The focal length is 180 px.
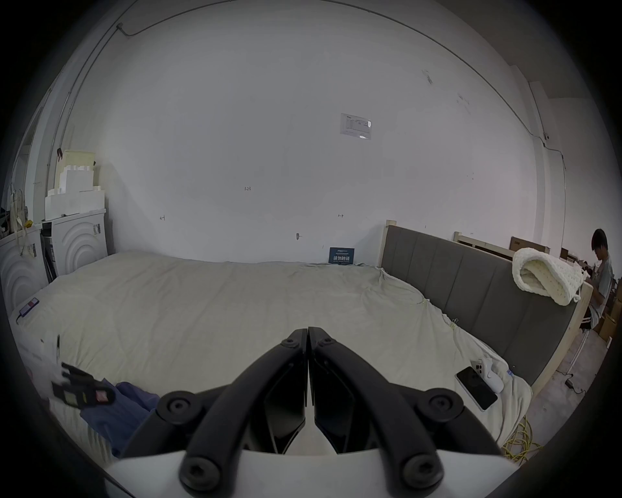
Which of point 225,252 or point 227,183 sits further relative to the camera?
point 225,252

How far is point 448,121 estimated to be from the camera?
3.564ft

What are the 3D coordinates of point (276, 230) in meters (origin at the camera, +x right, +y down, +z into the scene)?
(-0.222, -0.120, 1.159)

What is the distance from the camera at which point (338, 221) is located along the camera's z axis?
120.3cm

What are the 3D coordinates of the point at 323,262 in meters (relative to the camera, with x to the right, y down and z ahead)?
(0.081, 0.089, 1.256)

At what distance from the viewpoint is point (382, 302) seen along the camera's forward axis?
0.719m

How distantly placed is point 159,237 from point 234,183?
2.283 feet

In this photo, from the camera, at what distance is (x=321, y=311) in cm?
64.7

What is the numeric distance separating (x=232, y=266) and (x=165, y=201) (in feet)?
2.280

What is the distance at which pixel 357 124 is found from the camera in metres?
1.052

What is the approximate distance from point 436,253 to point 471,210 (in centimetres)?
126.9

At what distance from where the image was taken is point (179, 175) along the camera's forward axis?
971mm

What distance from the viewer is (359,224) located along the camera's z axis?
4.033ft

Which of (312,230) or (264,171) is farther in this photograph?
(312,230)

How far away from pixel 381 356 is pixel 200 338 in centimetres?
51.7

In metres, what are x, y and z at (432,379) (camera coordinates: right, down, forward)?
(0.314, 0.337, 0.329)

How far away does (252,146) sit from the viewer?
100.7cm

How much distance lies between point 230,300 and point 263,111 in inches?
44.50

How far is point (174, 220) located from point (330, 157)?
44.98 inches

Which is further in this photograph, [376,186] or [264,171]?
[376,186]

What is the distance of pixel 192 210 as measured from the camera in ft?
3.429
